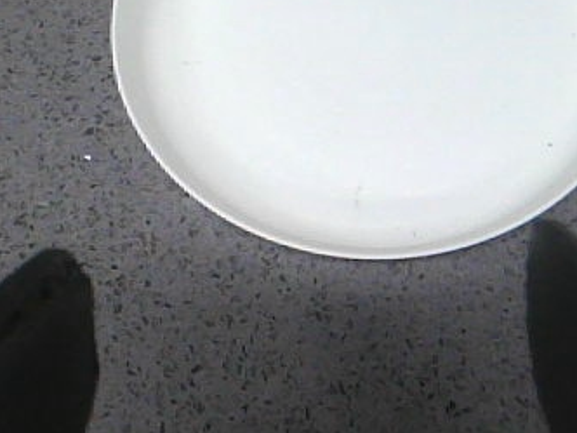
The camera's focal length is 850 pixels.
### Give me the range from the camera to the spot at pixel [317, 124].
That's 11.7 inches.

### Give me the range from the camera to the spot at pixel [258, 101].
That's 11.9 inches.

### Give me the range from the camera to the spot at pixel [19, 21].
That's 12.8 inches.

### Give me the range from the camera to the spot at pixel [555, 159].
That's 11.0 inches.

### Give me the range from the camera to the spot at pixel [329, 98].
That's 11.8 inches.

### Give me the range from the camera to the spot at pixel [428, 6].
That's 12.1 inches.

